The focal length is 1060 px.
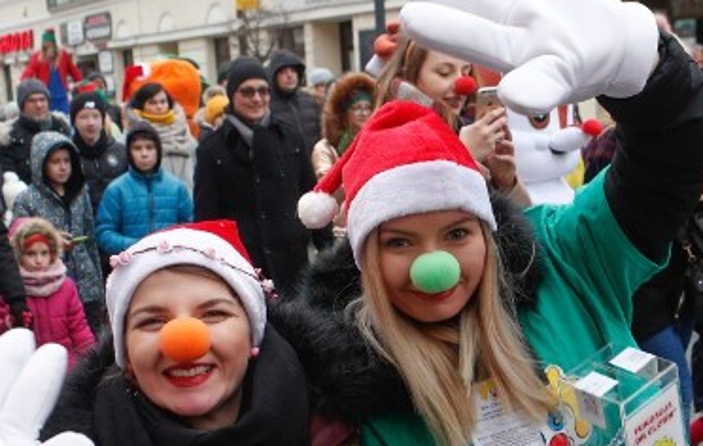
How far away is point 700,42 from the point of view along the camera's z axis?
14893 millimetres

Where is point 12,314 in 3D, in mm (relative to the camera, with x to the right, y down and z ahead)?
(-1581, 431, 4944)

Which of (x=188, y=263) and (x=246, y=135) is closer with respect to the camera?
(x=188, y=263)

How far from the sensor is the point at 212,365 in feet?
5.40

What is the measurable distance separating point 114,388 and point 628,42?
939 mm

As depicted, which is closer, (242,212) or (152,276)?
(152,276)

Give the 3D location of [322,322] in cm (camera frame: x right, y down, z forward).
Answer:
(-5, 17, 180)

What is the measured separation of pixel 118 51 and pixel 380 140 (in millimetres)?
27874

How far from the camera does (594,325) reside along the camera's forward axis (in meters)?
1.90

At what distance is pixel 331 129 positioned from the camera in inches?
220

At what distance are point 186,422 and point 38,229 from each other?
163 inches

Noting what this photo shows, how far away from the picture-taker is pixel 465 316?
176 centimetres

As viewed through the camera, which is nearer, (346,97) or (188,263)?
(188,263)

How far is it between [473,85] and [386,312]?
1.75m

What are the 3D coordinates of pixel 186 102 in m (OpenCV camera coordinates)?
(-1.43, -1.02, 9.30)

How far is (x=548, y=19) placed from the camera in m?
1.52

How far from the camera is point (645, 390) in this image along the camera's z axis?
1592mm

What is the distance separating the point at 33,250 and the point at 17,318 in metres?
0.71

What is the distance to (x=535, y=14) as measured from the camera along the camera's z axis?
1.53m

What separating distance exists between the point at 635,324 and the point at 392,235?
2.01 meters

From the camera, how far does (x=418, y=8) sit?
1.53m
